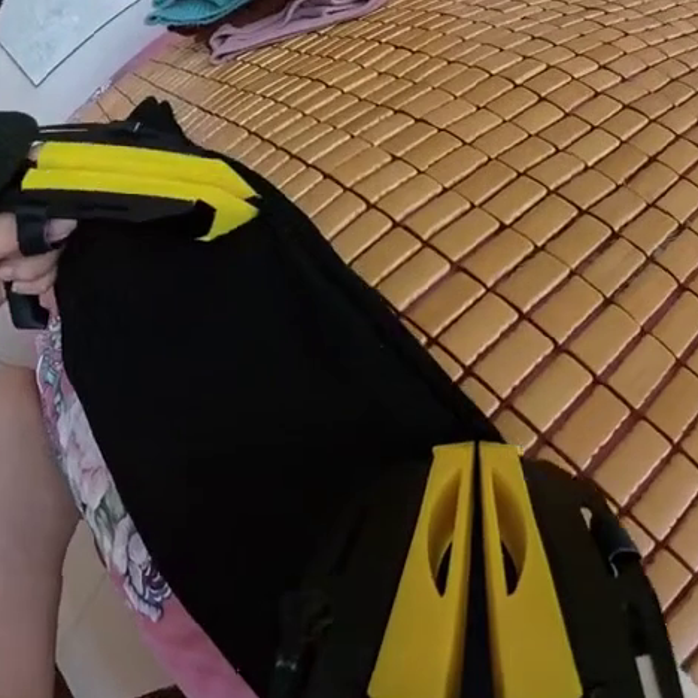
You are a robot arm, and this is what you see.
Depth estimate for the spot at (595, 419), please. Give it in m. Reply in plain English.
From the lens, the spot at (595, 419) is about 0.168 m away.
How far is the spot at (630, 439) from where the picture was taken (m)? Reply in plain English.
The z-distance from the camera to the spot at (630, 439) is 0.159 m.
How far from the camera would you say the spot at (494, 237) is (m)? Reply in plain English.
The depth of the spot at (494, 237) is 0.232 m.
Check whether the distance from the camera to the spot at (406, 674) exceeds 0.03 m. Reply YES or NO.
YES.
For this image, determine the depth of the spot at (586, 607). Give it in m. Reply in plain English.
The depth of the spot at (586, 607) is 0.054 m.
Estimate depth: the spot at (325, 227). Give it in m. Reply in plain English.
Measured from the camera, the spot at (325, 227) is 0.275 m away.
Could you work out the distance between the spot at (494, 237) and the spot at (325, 227) (m)? Reply in plain English.
The real-world distance between the spot at (494, 237) and the spot at (325, 227) is approximately 0.107 m.
